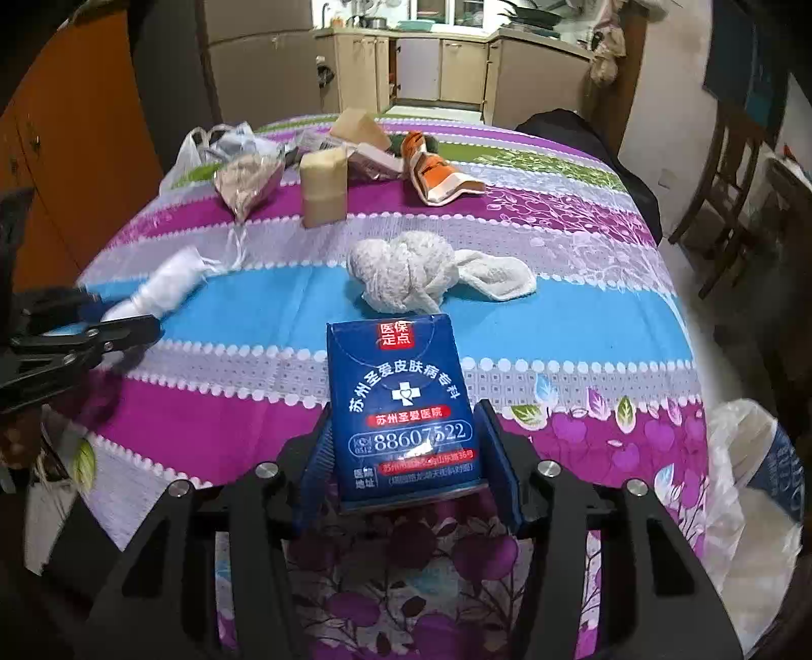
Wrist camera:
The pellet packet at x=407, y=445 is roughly 5 cm across.
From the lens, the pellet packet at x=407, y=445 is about 10 cm away.
